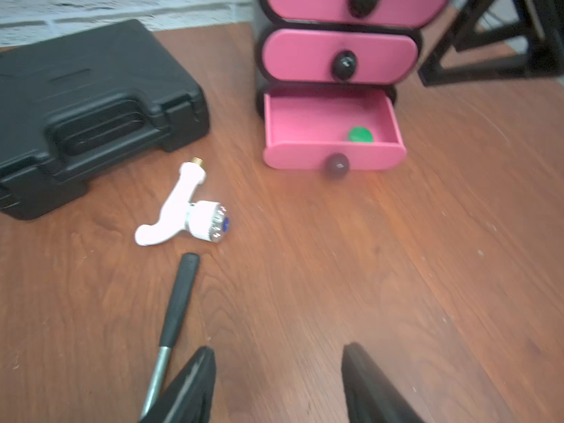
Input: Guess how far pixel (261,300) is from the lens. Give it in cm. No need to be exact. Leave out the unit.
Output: 23
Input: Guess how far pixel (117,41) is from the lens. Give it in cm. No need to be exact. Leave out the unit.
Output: 30
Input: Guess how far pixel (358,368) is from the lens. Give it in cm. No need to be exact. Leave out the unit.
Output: 8
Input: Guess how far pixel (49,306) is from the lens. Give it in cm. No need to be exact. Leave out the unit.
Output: 21
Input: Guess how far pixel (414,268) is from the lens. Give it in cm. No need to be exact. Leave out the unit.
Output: 26
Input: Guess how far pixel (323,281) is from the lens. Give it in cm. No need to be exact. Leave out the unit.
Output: 25
